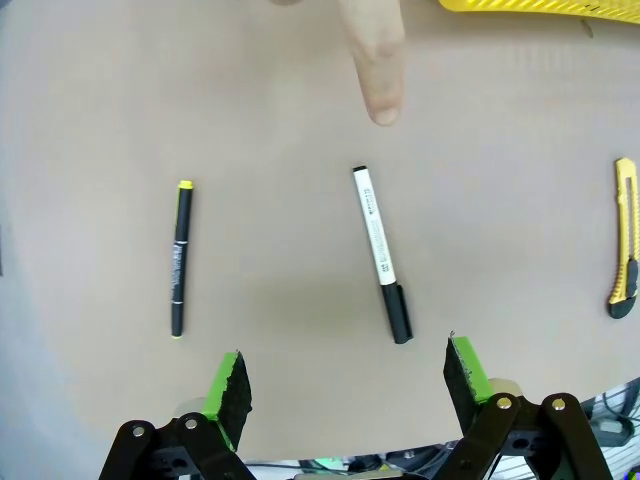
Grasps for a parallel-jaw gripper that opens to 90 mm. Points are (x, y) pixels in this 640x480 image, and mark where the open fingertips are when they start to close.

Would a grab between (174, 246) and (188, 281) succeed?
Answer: No

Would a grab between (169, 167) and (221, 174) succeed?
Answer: No

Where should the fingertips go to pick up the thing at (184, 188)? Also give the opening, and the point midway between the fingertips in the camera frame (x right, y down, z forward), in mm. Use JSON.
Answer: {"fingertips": [[153, 249], [212, 266]], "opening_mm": 55, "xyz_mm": [-111, 12, 280]}

